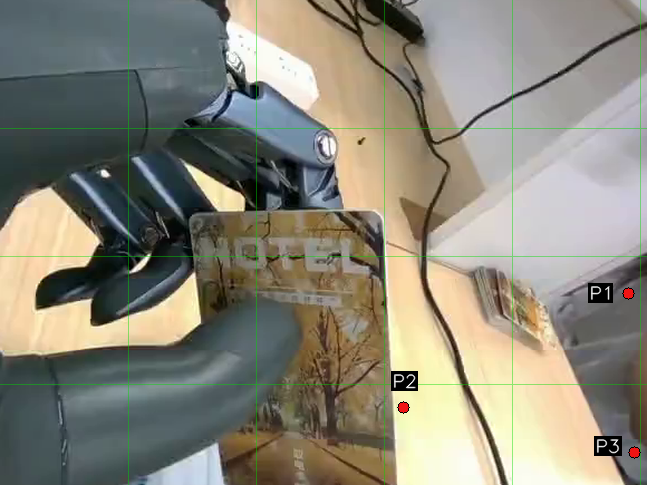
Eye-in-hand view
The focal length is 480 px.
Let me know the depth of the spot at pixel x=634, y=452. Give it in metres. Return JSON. {"value_m": 0.522}
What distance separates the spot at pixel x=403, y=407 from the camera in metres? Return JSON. {"value_m": 0.296}
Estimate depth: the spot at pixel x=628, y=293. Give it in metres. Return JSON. {"value_m": 0.555}
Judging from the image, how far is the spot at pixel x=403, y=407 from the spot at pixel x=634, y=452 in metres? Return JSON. {"value_m": 0.382}
